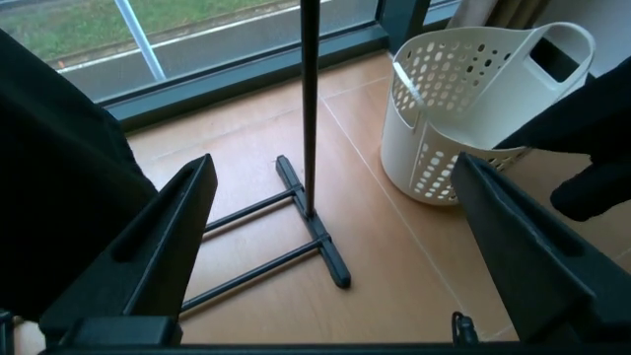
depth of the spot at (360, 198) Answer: 84.6 cm
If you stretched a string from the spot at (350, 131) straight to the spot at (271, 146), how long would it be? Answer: 24.4 cm
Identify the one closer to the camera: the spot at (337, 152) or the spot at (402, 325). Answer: the spot at (402, 325)
